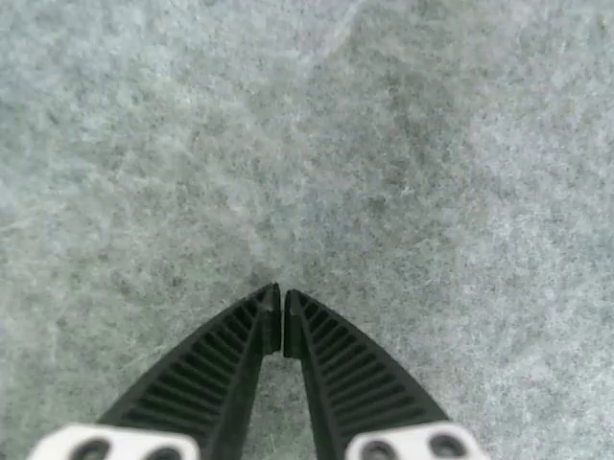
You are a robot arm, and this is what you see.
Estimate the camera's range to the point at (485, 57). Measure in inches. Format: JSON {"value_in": 5.9}
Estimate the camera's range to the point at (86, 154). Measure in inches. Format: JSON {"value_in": 4.7}
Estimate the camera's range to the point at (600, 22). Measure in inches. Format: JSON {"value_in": 6.3}
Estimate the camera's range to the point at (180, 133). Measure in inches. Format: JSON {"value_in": 4.9}
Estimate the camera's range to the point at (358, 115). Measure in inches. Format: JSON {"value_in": 5.4}
